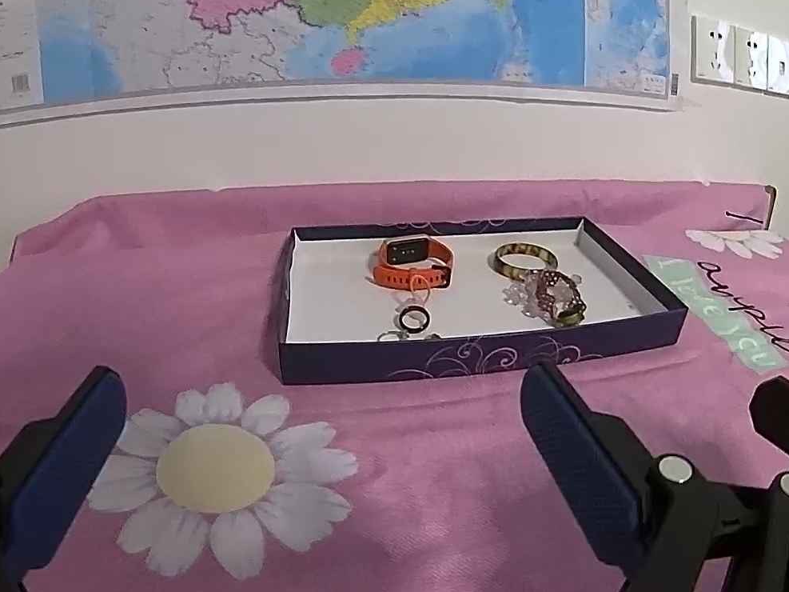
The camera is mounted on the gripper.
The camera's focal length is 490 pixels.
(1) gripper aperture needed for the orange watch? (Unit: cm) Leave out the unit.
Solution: 6.8
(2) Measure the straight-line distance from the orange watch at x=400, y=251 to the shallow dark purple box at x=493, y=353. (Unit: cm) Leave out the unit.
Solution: 16.3
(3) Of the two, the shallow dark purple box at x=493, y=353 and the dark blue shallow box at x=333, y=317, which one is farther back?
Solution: dark blue shallow box
